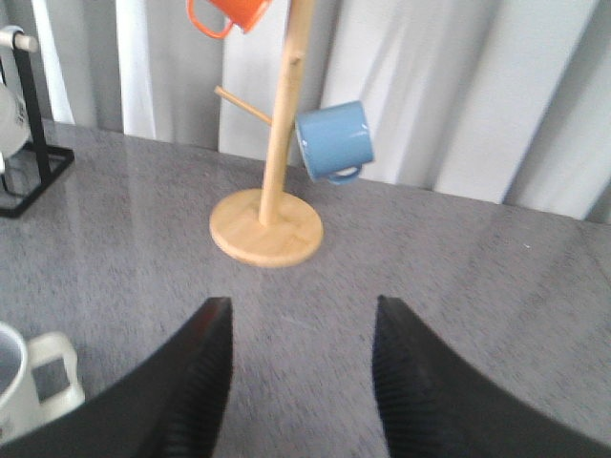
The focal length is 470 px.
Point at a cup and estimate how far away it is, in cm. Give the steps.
Position in the image: (334, 138)
Endpoints: (301, 153), (369, 137)
Apparent size = sqrt((369 - 301)^2 + (153 - 137)^2) = 70 px
Physical size: about 7.0 cm
Depth = focal length * physical size / apparent size = 470 * 7.0 / 70 = 47.0 cm
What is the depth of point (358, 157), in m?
0.480
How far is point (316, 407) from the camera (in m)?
0.391
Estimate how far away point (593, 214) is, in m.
0.691
